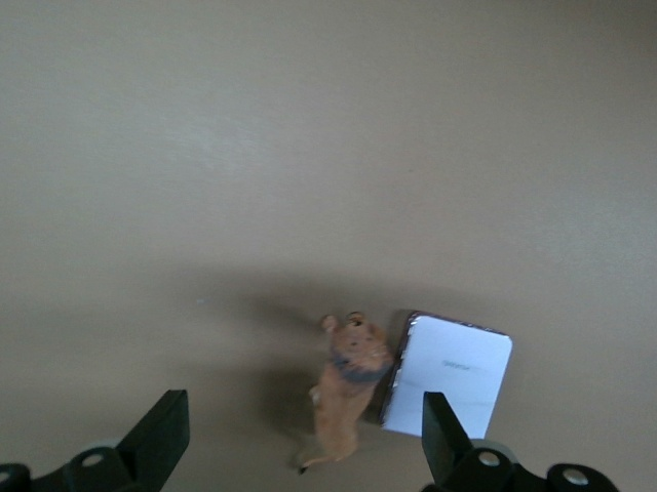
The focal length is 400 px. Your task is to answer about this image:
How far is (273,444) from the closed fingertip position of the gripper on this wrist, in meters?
0.139

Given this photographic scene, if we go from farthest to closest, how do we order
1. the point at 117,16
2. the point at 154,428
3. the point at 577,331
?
the point at 577,331
the point at 117,16
the point at 154,428

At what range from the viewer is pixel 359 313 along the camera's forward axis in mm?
278

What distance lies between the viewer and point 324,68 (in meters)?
0.261

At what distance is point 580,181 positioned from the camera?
0.946 feet

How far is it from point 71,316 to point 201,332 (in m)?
0.083

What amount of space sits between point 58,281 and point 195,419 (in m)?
0.128

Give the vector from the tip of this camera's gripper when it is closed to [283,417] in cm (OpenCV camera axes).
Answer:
(-2.3, 5.5, 11.3)

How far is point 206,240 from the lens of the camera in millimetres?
261

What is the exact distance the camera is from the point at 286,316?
0.892 ft

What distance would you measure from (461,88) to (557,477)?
24.5cm

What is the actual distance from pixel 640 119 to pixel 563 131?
6.2 cm

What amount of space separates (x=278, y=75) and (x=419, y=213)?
131 millimetres

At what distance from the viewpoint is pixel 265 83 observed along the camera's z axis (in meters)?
0.257

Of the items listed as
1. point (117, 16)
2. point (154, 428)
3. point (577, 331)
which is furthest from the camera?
point (577, 331)

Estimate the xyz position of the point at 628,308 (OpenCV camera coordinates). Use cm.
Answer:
(22.8, 4.4, 30.3)

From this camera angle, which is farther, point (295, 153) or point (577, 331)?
point (577, 331)

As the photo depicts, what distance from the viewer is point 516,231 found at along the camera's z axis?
286 mm

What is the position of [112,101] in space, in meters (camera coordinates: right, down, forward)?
(-0.137, -0.093, 0.247)

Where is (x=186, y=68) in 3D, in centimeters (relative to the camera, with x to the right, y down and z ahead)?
(-9.2, -11.6, 25.1)

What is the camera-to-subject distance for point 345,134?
0.266 m

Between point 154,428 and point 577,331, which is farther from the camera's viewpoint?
point 577,331

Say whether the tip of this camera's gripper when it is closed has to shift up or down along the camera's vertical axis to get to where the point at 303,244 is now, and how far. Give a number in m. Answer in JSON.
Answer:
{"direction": "up", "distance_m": 0.066}

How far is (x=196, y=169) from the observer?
25.7 centimetres

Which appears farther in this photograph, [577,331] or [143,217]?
[577,331]

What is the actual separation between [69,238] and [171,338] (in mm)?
91

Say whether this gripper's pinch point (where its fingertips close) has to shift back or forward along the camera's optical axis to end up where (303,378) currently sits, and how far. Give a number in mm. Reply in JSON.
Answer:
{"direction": "forward", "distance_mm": 113}
